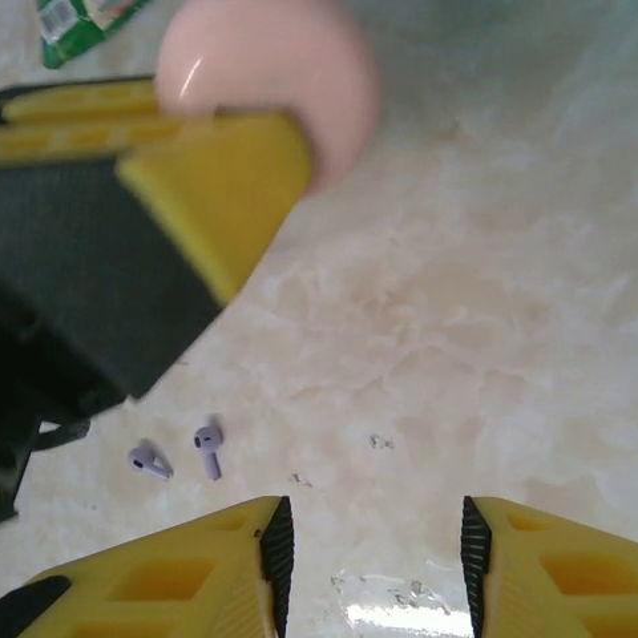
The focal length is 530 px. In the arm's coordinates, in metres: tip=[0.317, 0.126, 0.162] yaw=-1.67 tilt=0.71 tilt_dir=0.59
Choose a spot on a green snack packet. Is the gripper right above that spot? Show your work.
Green snack packet: pixel (75, 25)
Where the gripper would land: (544, 430)
Gap right in the picture ~ -0.302 m
Gap up in the picture ~ 0.265 m
Picture right, in the arm's axes = (cos(yaw), sin(yaw)) = (cos(-1.67), sin(-1.67)) = (-0.099, -0.995)
Picture up, in the arm's axes = (-sin(yaw), cos(yaw)) = (0.995, -0.099)
Move = gap right * picture right + gap up * picture up = -0.302 * (-0.099, -0.995) + 0.265 * (0.995, -0.099) = (0.294, 0.274) m
New position = tip + move = (0.317, 0.126) + (0.294, 0.274) = (0.611, 0.400) m
Length of the move = sqrt(0.294**2 + 0.274**2) = 0.402 m
Lined up (within 0.02 m)? 0.402 >= 0.02, so no
